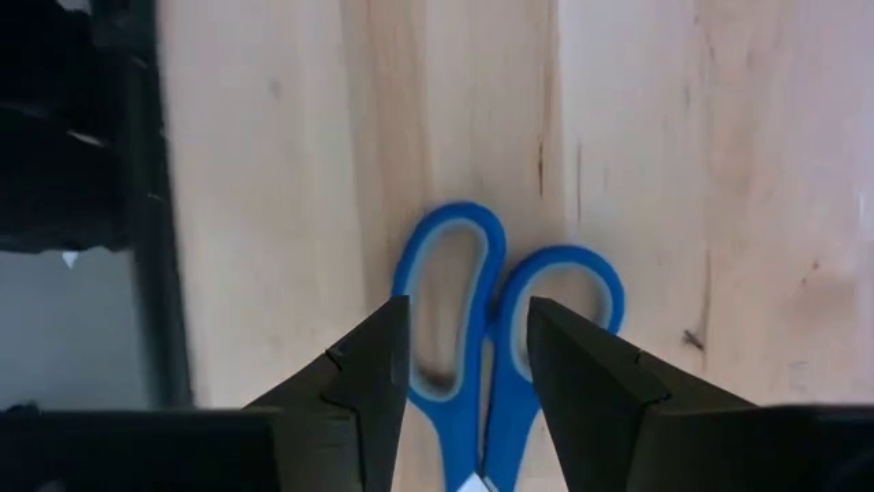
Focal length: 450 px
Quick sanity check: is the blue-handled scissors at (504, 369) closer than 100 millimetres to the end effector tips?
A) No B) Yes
B) Yes

